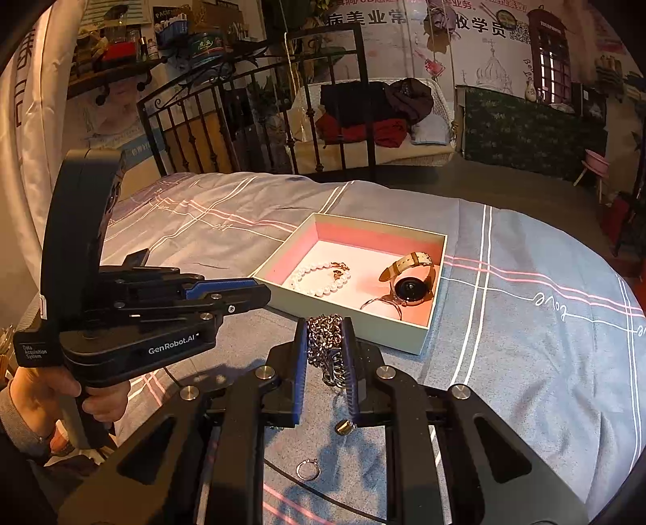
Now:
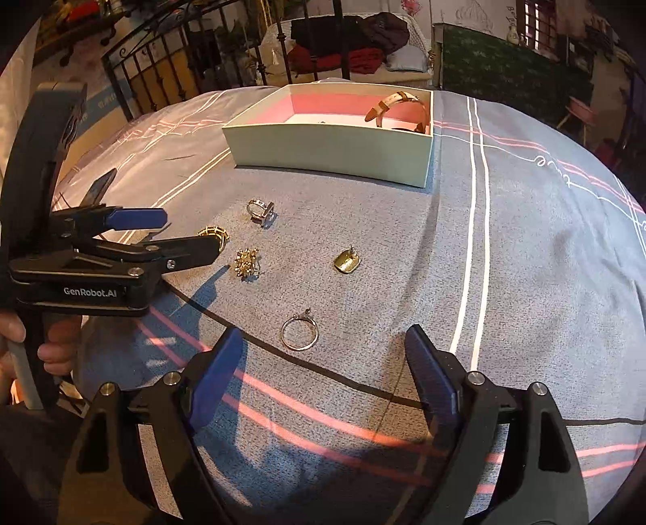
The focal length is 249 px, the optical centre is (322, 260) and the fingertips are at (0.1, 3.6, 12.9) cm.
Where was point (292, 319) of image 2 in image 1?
[305, 461]
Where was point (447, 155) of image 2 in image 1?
[449, 309]
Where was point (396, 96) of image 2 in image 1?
[409, 259]
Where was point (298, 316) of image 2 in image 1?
[309, 460]
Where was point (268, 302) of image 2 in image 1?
[289, 448]
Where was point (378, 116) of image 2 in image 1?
[391, 278]
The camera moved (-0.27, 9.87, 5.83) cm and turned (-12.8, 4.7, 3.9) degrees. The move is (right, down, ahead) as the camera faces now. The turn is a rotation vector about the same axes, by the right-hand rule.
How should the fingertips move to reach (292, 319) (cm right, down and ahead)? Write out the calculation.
Match in image 1: (305, 461)
Lens distortion: too large to triangulate
Depth: about 13.1 cm
Right of the camera = (x - centre x) * depth / focal length = (292 - 322) * 13.1 / 249 = -1.6 cm
Down from the camera = (y - centre y) * depth / focal length = (319 - 260) * 13.1 / 249 = 3.1 cm
From the fingertips = (right, down, depth) - fingertips = (-1.6, 3.1, 13.1) - (0.1, 3.6, 12.9) = (-1.7, -0.5, 0.2) cm
If I closed now, would that point be between the fingertips? yes
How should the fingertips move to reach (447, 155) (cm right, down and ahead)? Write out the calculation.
Match in image 1: (449, 309)
Lens distortion: too large to triangulate
Depth: about 21.9 cm
Right of the camera: about 13.1 cm
Down from the camera: about -11.0 cm
From the fingertips = (right, down, depth) - fingertips = (13.1, -11.0, 21.9) - (0.1, 3.6, 12.9) = (13.0, -14.6, 9.0) cm
If I closed now, would that point be between the fingertips? no
